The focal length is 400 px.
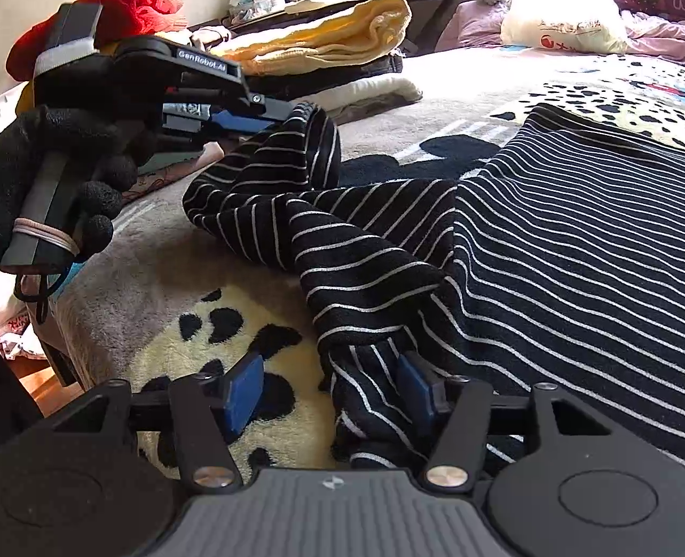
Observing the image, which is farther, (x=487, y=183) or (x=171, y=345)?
(x=487, y=183)

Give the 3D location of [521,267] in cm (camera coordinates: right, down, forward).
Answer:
(8.9, -0.5, 18.3)

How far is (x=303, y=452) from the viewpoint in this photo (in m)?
0.139

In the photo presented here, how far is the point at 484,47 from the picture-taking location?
90.9cm

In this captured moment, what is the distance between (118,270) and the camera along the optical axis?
0.273 meters

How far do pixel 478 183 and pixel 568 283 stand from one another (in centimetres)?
8.8

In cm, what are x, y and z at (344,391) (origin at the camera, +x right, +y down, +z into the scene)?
(0.1, 4.3, 14.8)

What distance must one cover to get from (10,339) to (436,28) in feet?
7.339

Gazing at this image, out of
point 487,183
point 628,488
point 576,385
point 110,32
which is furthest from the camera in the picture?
point 110,32

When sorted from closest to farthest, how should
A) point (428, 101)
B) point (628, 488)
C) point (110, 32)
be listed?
point (628, 488), point (110, 32), point (428, 101)

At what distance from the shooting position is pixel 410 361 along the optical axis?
128mm

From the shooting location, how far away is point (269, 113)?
0.230 metres

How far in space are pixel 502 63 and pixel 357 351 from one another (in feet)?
2.544

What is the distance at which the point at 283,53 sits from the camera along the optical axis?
1.330 ft

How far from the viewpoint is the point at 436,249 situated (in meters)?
0.195

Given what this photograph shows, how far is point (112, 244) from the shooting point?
0.313 meters

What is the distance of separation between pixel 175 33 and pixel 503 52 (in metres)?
0.786

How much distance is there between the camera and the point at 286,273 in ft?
0.744

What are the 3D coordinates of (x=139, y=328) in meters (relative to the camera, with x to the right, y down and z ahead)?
(-0.120, 0.030, 0.213)

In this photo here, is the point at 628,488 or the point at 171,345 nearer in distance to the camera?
the point at 628,488

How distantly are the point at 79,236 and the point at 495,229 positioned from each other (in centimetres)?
22.9

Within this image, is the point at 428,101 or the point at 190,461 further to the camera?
the point at 428,101

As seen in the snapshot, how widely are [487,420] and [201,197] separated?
0.775 ft
